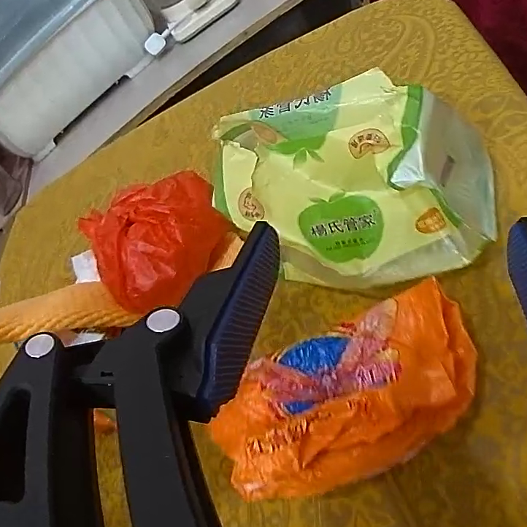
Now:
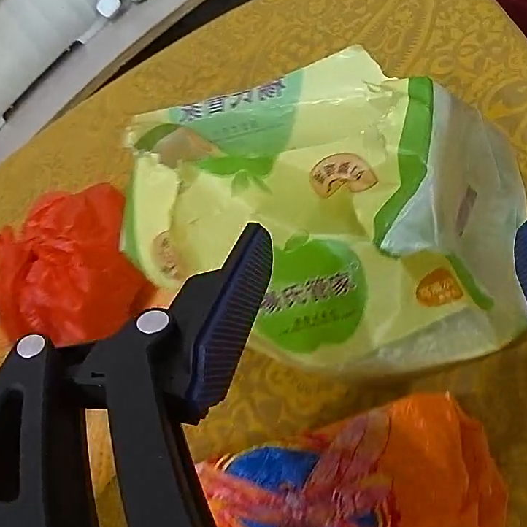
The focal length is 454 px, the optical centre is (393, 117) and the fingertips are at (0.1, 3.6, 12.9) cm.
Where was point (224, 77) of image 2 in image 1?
[274, 99]
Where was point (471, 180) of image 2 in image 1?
[450, 151]
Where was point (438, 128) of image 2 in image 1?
[425, 112]
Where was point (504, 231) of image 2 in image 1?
[474, 189]
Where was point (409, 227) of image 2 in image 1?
[408, 169]
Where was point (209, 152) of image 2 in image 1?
[276, 140]
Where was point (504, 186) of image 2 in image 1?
[474, 159]
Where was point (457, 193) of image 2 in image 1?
[440, 156]
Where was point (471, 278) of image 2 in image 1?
[448, 207]
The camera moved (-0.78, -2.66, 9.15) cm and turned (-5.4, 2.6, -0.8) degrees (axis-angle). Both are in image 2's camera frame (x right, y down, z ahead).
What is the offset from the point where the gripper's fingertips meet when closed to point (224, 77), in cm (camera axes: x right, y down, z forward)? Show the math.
In image 1: (274, 99)
Lens distortion: too large to triangulate
Depth: about 32.4 cm
Right of the camera: about -12.8 cm
Down from the camera: about -3.1 cm
Offset = (right, down, depth) - fingertips = (-12.8, -3.1, 32.4) - (0.1, 3.6, 12.9) = (-12.9, -6.7, 19.5) cm
Would the fingertips close on that exact spot? no
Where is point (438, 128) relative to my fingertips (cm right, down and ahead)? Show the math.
In image 1: (425, 112)
Lens distortion: small
Corrected for the turn = (425, 112) rotated by (5.4, -2.6, 0.8) degrees = (405, 69)
Parallax in y = 69 - 128 = -59 px
Pixels from centre = 69 - 117 = -48 px
Depth = (focal length * move down - pixels from centre * move ahead) / parallax = (454 * (-2.66) - (-48) * 9.15) / (-59) = (-1207.64 - (-439.2)) / (-59) = -768.44 / (-59) = 13.0 cm
Right of the camera = (x - centre x) * depth / focal length = (438 - 393) * 13.0 / 454 = 1.3 cm
Down from the camera = (y - centre y) * depth / focal length = (128 - 117) * 13.0 / 454 = 0.3 cm
Offset = (right, down, depth) - fingertips = (1.3, 0.3, 13.0) - (0.1, 3.6, 12.9) = (1.2, -3.3, 0.1) cm
Would the fingertips close on that exact spot? no
